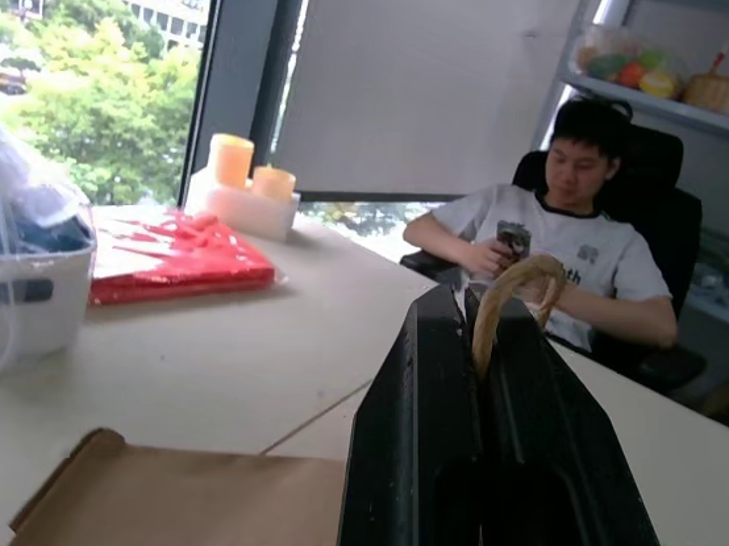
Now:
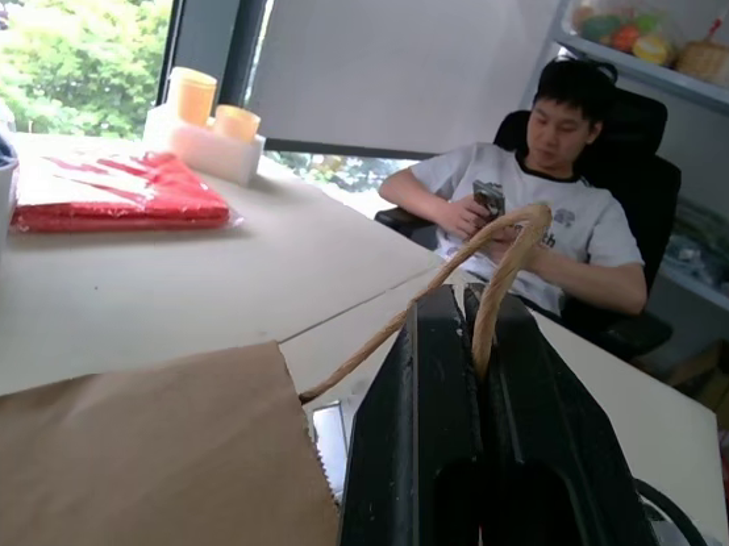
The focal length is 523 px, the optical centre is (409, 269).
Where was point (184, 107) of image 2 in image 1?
[224, 171]
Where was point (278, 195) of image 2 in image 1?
[314, 249]
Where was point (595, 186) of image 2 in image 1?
[617, 220]
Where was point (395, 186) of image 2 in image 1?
[418, 230]
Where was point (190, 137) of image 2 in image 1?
[230, 199]
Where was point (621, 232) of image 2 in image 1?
[646, 265]
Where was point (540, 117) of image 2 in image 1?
[557, 156]
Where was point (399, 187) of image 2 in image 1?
[422, 231]
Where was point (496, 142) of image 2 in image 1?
[515, 183]
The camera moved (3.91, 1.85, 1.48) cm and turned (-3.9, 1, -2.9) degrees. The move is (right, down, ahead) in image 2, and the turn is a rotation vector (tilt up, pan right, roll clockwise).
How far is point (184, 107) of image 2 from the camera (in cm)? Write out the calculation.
Match in image 1: (224, 171)
Lens distortion: small
Corrected for the turn = (224, 171) rotated by (3.9, -1, 2.9) degrees = (217, 123)
Parallax in x = 217 − 184 = 33 px
Pixels from centre = 217 − 409 = -192 px
Depth = (focal length × move right − pixels from centre × move ahead) / parallax = (523 × 3.91 − (-192) × 1.48) / 33 = (2044.93 − (-284.16)) / 33 = 2329.09 / 33 = 70.6 cm
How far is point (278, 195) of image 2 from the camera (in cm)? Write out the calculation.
Match in image 1: (314, 249)
Lens distortion: small
Corrected for the turn = (314, 249) rotated by (3.9, -1, 2.9) degrees = (306, 208)
Parallax in x = 306 − 278 = 28 px
Pixels from centre = 306 − 409 = -103 px
Depth = (focal length × move right − pixels from centre × move ahead) / parallax = (523 × 3.91 − (-103) × 1.48) / 28 = (2044.93 − (-152.44)) / 28 = 2197.37 / 28 = 78.5 cm
